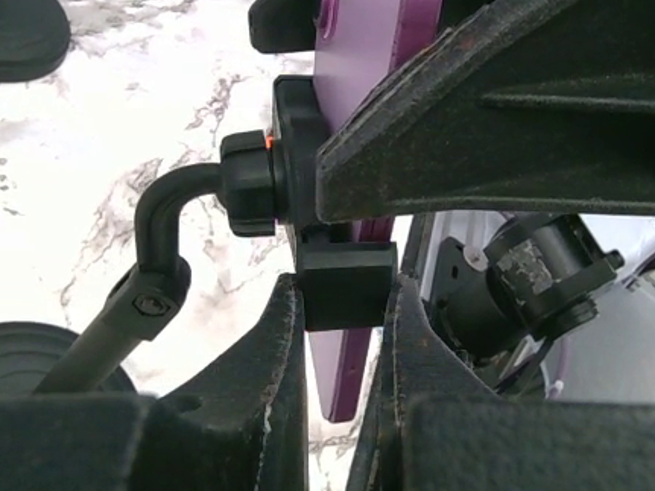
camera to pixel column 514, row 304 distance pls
42.6 centimeters
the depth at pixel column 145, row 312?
18.8 centimeters
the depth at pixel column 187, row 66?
50.1 centimeters
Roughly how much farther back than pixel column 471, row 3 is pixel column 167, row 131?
26.9 centimeters
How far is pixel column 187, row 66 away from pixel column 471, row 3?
36.8 centimeters
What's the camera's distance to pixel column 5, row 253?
33.4 centimeters
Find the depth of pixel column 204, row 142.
46.4 centimeters
